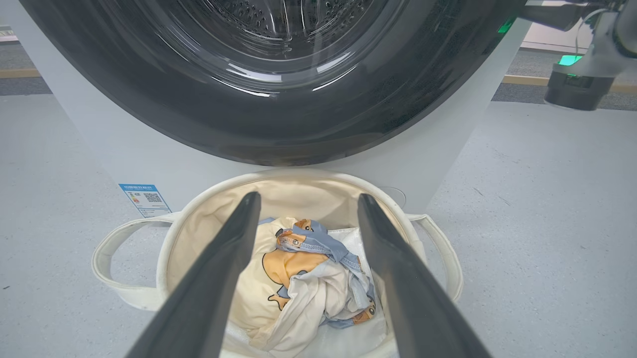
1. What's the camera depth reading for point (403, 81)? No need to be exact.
About 28 centimetres
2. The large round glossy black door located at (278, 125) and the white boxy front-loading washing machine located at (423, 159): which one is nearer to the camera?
The large round glossy black door
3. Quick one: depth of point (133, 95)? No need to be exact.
About 28 centimetres
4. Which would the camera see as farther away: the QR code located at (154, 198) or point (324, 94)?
The QR code located at (154, 198)
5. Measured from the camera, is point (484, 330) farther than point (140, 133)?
Yes
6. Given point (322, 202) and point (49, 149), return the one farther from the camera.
Point (49, 149)
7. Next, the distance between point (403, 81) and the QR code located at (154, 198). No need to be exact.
About 48 centimetres
